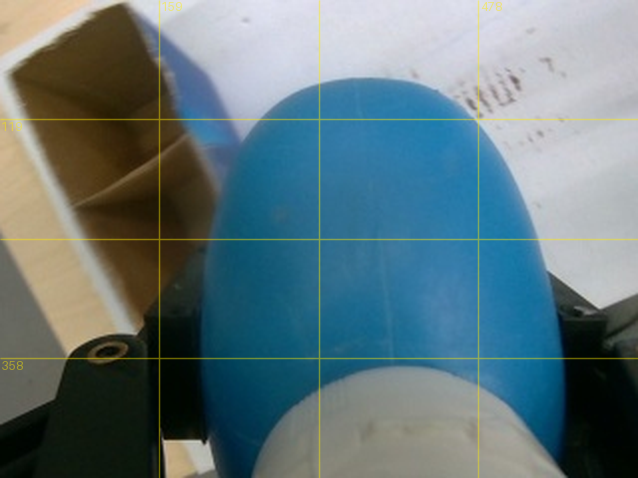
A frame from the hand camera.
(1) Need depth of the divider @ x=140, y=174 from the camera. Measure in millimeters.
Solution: Approx. 285 mm
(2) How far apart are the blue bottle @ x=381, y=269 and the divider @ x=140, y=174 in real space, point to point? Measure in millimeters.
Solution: Approx. 258 mm
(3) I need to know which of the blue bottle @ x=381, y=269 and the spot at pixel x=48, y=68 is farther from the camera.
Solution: The spot at pixel x=48, y=68
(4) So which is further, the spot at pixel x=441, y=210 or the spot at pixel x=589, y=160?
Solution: The spot at pixel x=589, y=160
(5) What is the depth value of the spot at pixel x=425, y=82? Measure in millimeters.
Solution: Approx. 418 mm
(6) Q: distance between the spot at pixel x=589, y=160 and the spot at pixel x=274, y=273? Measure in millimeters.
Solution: Approx. 444 mm
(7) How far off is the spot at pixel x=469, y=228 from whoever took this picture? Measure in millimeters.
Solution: Approx. 70 mm
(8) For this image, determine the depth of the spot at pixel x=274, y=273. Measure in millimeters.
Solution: Approx. 69 mm
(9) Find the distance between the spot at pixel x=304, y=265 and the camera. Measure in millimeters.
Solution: Approx. 68 mm
